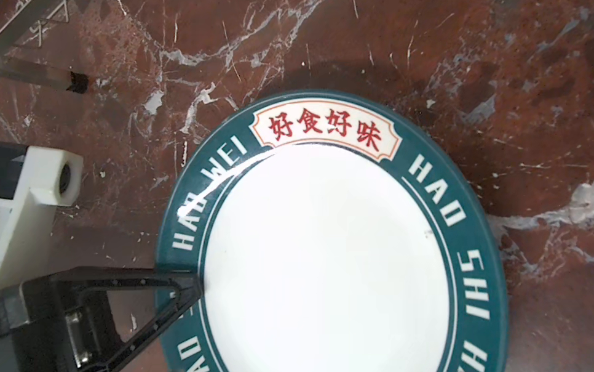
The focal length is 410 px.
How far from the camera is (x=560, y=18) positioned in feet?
0.602

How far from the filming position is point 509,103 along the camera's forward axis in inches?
7.70

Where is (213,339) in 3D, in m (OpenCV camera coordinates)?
(-0.052, 0.088, 0.269)

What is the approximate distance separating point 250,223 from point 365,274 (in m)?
0.077

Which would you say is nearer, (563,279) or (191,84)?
(563,279)

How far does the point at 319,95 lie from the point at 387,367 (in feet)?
0.446

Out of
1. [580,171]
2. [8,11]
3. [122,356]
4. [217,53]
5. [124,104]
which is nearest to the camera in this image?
[580,171]

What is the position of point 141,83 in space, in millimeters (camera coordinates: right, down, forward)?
(-121, -76, 327)

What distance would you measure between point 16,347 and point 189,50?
7.71 inches

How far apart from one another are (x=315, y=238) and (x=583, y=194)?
13.3 centimetres

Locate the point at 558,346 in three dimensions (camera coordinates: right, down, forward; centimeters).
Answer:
(11.9, 6.7, 18.9)

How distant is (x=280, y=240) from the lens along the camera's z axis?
250 mm

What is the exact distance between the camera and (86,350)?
0.795ft

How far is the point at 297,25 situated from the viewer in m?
0.255

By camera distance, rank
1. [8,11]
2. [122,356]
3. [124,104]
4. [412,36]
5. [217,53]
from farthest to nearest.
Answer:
[8,11] > [124,104] > [217,53] > [122,356] > [412,36]

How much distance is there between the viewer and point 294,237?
245 mm

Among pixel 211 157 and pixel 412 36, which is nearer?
pixel 412 36

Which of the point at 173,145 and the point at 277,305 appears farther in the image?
the point at 173,145

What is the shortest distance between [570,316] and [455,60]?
124 millimetres

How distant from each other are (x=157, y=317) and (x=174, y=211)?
60 mm

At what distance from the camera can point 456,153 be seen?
0.685 ft

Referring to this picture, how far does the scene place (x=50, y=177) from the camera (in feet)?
0.816

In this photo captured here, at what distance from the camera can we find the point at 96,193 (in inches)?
14.04
